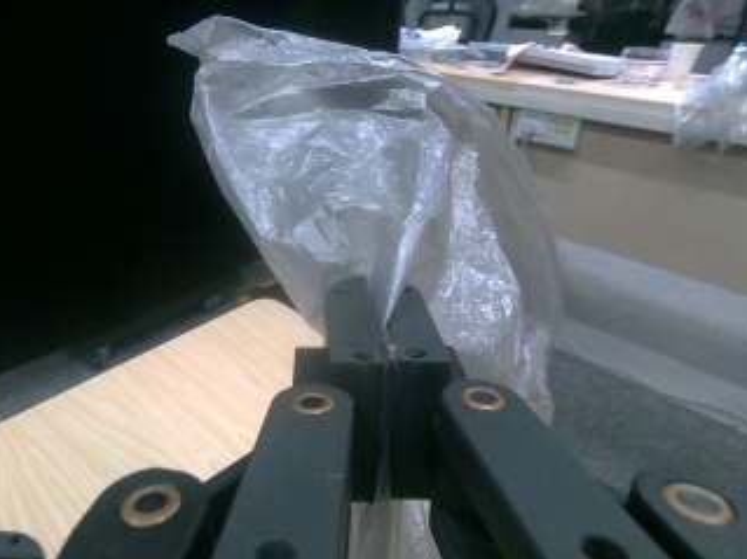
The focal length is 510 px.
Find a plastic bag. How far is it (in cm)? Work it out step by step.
Location: (720, 106)
Edges: (703, 144), (739, 50)
Size in the image = sqrt((739 - 703)^2 + (144 - 50)^2) = 101 px
Physical size ≈ 22.7 cm
Distance = focal length * physical size / size in the image = 510 * 22.7 / 101 = 114.6 cm
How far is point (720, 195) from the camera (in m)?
1.191
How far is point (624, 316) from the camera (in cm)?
172.2
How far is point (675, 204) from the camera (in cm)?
126.7
